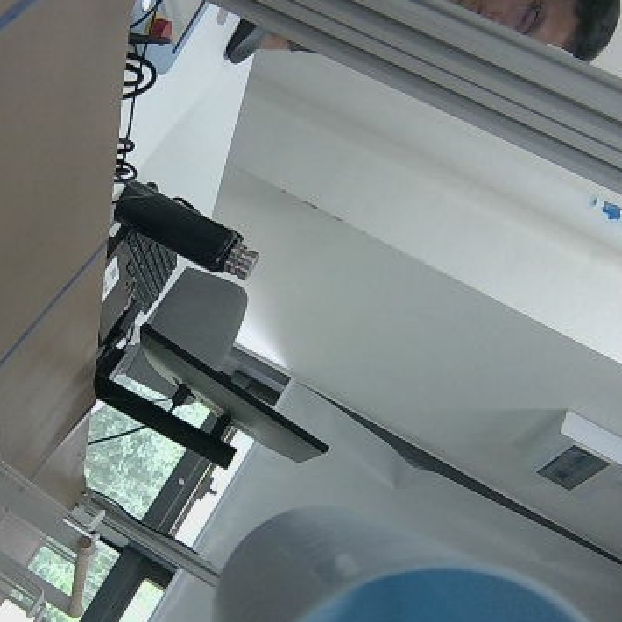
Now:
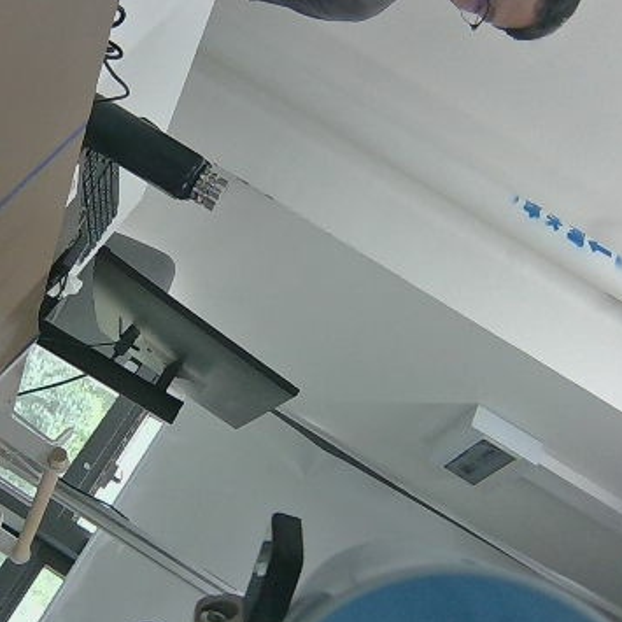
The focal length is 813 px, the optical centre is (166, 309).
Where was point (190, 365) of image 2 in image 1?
[236, 419]
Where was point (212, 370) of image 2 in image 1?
[255, 425]
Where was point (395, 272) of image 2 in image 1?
[469, 285]
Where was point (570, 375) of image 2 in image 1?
out of view
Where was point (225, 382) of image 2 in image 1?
[268, 434]
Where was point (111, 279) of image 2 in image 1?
[155, 349]
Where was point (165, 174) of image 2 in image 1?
[198, 250]
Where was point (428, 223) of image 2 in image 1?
[503, 231]
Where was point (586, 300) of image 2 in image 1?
out of view
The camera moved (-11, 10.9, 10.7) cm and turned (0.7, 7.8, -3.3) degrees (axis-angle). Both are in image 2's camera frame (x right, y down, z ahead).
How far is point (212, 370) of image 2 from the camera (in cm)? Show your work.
In image 1: (255, 425)
Lens distortion: small
Corrected for the turn = (255, 425) rotated by (-0.7, -7.8, 3.3) degrees = (137, 436)
Parallax in x = 137 - 212 = -75 px
Pixels from centre = 137 - 166 = -29 px
Depth = (focal length * move right - pixels from centre * move ahead) / parallax = (813 * (-11) - (-29) * 10.7) / (-75) = (-8943 - (-310.3)) / (-75) = -8632.7 / (-75) = 115.1 cm
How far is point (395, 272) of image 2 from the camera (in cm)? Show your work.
In image 1: (469, 285)
Lens distortion: small
Corrected for the turn = (469, 285) rotated by (-0.7, -7.8, 3.3) degrees = (349, 309)
Parallax in x = 349 - 395 = -46 px
Pixels from centre = 349 - 166 = 183 px
Depth = (focal length * move right - pixels from centre * move ahead) / parallax = (813 * (-11) - 183 * 10.7) / (-46) = (-8943 - 1958.1) / (-46) = -10901.1 / (-46) = 237.0 cm
